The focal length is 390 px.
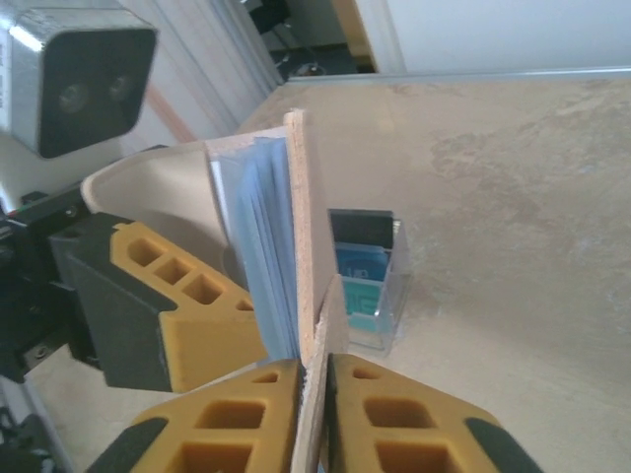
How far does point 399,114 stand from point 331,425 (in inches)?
23.21

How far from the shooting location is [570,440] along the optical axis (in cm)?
26.9

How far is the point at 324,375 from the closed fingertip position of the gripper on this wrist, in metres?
0.012

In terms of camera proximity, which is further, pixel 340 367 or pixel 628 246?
pixel 628 246

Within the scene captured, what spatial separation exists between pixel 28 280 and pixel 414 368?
303 millimetres

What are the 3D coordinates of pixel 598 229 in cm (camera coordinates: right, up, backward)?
(26.4, 0.5, -35.5)

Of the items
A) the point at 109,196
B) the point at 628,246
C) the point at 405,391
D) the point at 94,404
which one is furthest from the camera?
the point at 94,404

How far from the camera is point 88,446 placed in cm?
44.8

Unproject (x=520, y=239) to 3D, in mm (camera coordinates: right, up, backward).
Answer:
(205, -6, -382)

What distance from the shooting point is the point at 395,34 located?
724mm

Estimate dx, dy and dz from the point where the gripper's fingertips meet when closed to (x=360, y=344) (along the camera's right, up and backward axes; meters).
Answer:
(0.045, -0.073, -0.284)

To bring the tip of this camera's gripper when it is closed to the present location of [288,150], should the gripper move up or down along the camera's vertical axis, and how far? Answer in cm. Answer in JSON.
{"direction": "up", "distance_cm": 5.1}

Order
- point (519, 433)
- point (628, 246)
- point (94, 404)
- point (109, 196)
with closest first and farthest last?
point (109, 196), point (519, 433), point (628, 246), point (94, 404)

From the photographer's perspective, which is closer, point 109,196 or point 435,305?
point 109,196

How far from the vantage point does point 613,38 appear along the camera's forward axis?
0.523 metres

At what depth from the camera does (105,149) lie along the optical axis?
0.168m

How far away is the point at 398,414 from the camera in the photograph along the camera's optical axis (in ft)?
0.241

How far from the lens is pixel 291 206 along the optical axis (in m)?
0.083

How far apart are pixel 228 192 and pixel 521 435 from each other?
11.04 inches

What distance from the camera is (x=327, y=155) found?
0.615 metres

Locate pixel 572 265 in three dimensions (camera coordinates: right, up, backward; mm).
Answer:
(232, -28, -344)

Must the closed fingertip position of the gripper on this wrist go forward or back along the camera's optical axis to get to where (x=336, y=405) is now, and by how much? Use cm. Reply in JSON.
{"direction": "back", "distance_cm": 2.3}

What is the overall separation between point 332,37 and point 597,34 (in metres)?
2.460

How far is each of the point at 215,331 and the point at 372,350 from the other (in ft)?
0.915

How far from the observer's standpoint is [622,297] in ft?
1.023

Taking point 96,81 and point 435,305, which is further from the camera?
point 435,305

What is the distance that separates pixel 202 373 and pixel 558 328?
30.7cm
